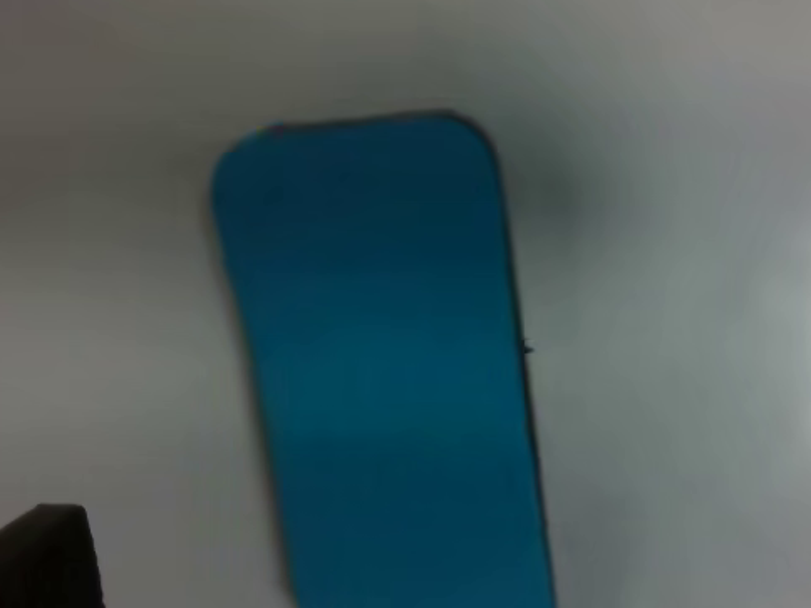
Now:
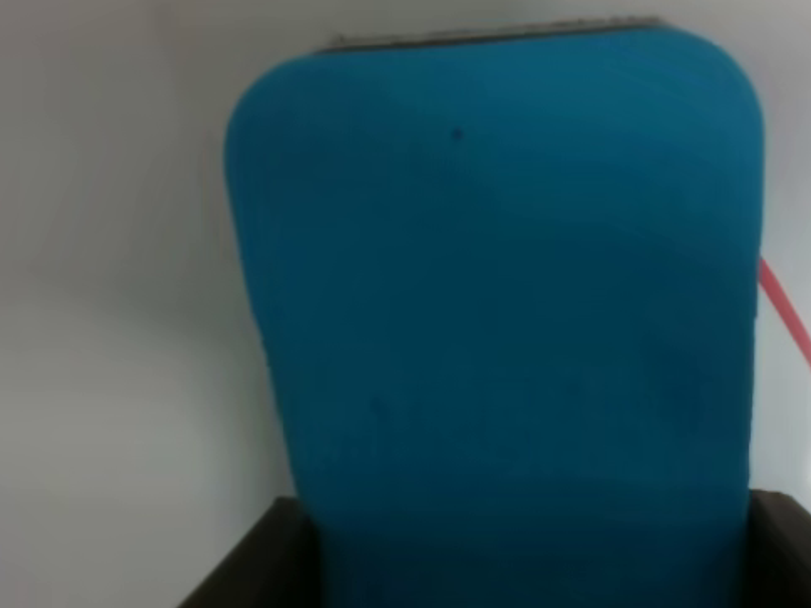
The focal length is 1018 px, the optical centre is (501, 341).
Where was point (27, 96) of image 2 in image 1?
out of view
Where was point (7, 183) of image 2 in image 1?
out of view
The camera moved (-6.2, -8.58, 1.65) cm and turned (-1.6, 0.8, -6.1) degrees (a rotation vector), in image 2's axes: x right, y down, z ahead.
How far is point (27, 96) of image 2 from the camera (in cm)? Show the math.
In image 1: out of view, so can't triangulate
Estimated depth ~ 16.3 cm
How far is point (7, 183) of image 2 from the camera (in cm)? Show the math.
In image 1: out of view, so can't triangulate
Estimated depth ~ 16.6 cm
